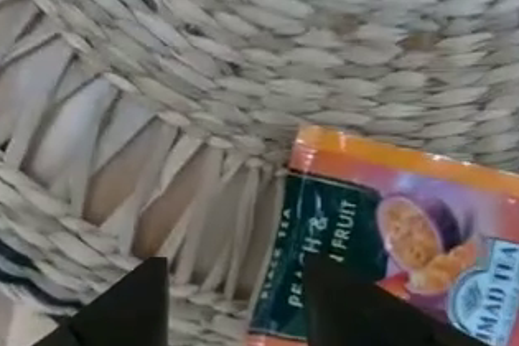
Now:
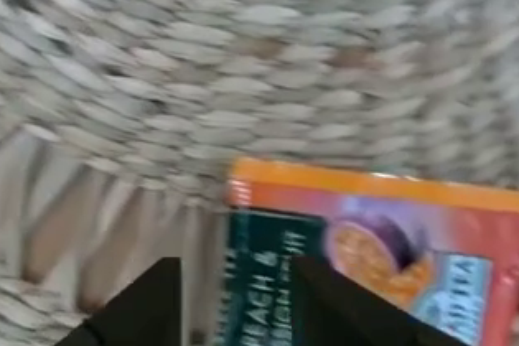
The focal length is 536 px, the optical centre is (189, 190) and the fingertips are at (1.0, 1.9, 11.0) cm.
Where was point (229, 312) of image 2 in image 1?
[276, 270]
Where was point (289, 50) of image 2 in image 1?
[363, 28]
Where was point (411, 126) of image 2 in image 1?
[471, 113]
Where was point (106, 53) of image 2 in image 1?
[190, 13]
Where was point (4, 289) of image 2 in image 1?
[66, 226]
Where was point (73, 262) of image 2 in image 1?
[134, 208]
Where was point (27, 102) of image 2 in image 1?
[110, 52]
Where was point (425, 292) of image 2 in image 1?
[468, 273]
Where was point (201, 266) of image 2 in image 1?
[254, 224]
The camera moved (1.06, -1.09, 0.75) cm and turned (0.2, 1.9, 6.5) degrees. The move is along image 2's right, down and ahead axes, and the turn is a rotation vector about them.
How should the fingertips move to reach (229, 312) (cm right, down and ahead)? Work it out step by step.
Same point in image 1: (276, 270)
Lens distortion: small
With the camera's turn undone = (276, 270) rotated by (-0.2, -1.9, -6.5) degrees = (266, 262)
Parallax in y = 262 - 312 = -50 px
Pixels from centre = 262 - 190 = 72 px
Depth = (focal length * move down - pixels from centre * move ahead) / parallax = (536 * (-1.09) - 72 * 0.75) / (-50) = (-584.24 - 54) / (-50) = -638.24 / (-50) = 12.8 cm
Right of the camera = (x - centre x) * depth / focal length = (229 - 189) * 12.8 / 536 = 1.0 cm
Down from the camera = (y - centre y) * depth / focal length = (312 - 190) * 12.8 / 536 = 2.9 cm
Offset = (right, down, depth) - fingertips = (1.0, 2.9, 12.8) - (1.0, 1.9, 11.0) = (0.0, 1.0, 1.8) cm
Would closing now pinch that exact spot? maybe
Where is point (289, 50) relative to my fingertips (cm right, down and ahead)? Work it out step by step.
Same point in image 1: (363, 28)
Lens distortion: small
With the camera's turn undone = (363, 28) rotated by (-0.2, -1.9, -6.5) degrees = (324, 14)
Parallax in y = 14 - 50 = -36 px
Pixels from centre = 14 - 190 = -176 px
Depth = (focal length * move down - pixels from centre * move ahead) / parallax = (536 * (-1.09) - (-176) * 0.75) / (-36) = (-584.24 - (-132)) / (-36) = -452.24 / (-36) = 12.6 cm
Right of the camera = (x - centre x) * depth / focal length = (289 - 189) * 12.6 / 536 = 2.4 cm
Down from the camera = (y - centre y) * depth / focal length = (50 - 190) * 12.6 / 536 = -3.3 cm
Offset = (right, down, depth) - fingertips = (2.4, -3.3, 12.6) - (1.0, 1.9, 11.0) = (1.4, -5.2, 1.6) cm
Would closing now pinch that exact spot? no
